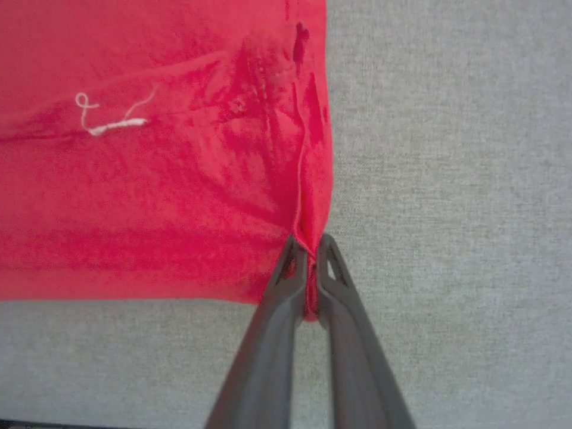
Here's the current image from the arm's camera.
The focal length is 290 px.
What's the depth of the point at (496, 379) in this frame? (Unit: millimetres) 132
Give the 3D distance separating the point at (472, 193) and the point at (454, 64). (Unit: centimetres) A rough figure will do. 6
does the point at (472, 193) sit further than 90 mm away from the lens yes
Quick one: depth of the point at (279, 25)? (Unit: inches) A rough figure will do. 5
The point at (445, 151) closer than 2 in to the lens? no
